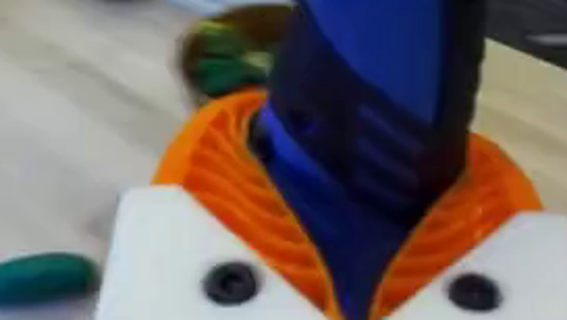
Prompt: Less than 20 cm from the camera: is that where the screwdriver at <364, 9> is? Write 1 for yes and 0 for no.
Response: 1

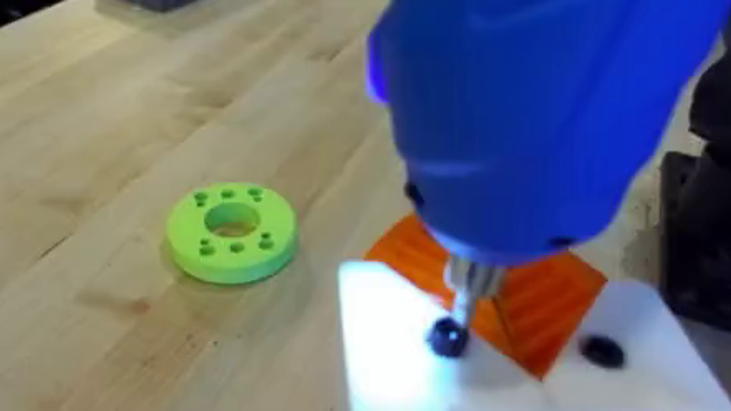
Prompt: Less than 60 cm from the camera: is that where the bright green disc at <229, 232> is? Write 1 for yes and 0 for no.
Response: 1

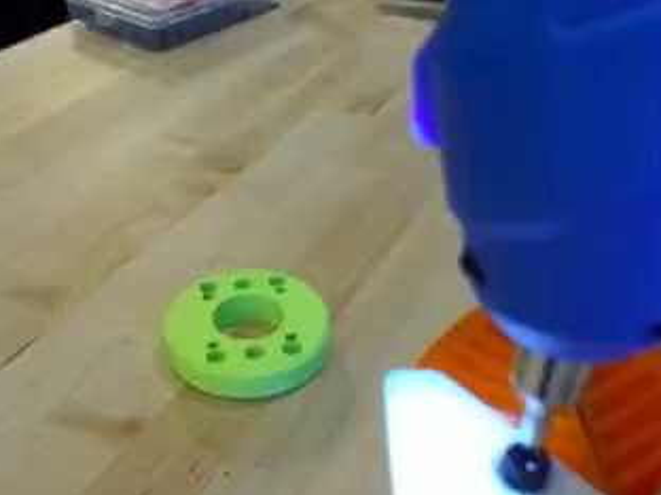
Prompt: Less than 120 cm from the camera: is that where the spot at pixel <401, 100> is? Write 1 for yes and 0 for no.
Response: 1

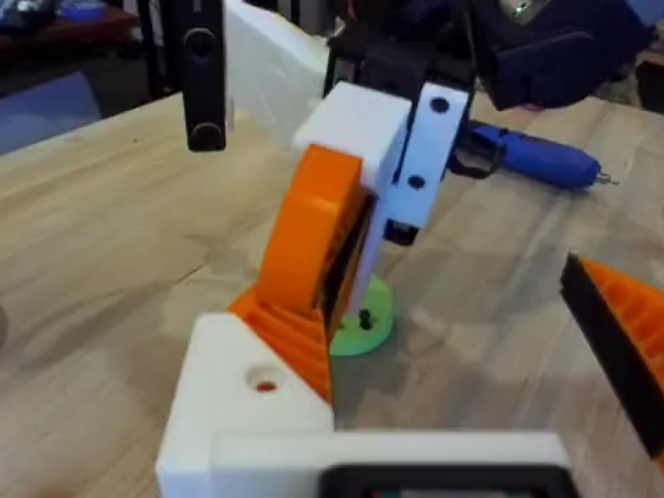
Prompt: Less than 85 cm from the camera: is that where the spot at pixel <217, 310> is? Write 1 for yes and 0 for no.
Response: 1

